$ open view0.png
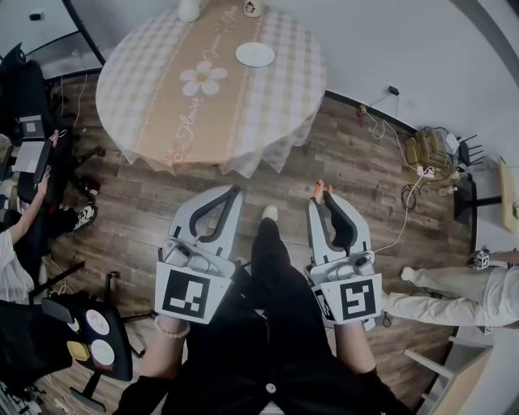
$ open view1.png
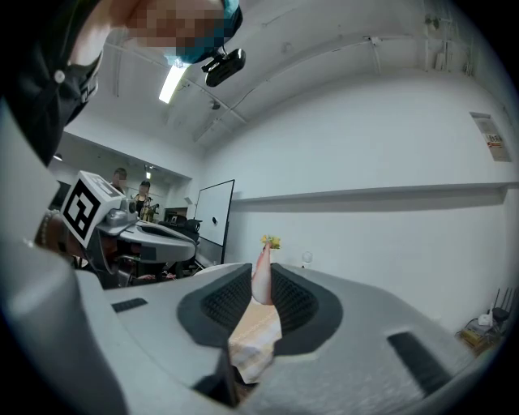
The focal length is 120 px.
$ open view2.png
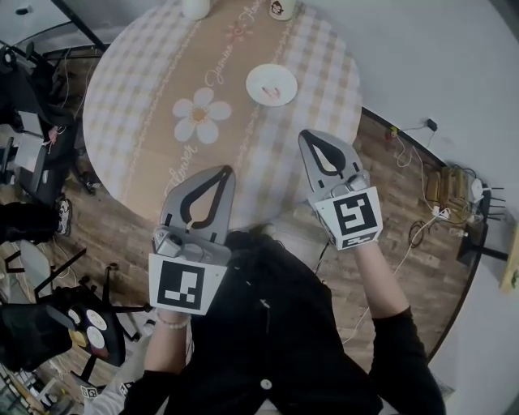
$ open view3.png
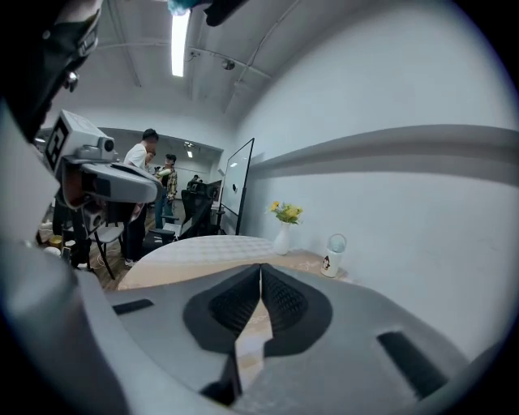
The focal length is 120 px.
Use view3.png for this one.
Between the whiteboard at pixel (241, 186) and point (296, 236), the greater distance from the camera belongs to the whiteboard at pixel (241, 186).
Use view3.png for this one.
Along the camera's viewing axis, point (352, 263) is 0.58m out.
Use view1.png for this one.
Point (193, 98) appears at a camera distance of 1.88m.
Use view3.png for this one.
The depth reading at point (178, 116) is 2.40m.
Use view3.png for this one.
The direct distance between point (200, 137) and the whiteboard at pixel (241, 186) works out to 2.40m.
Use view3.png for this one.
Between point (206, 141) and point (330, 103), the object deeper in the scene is point (206, 141).
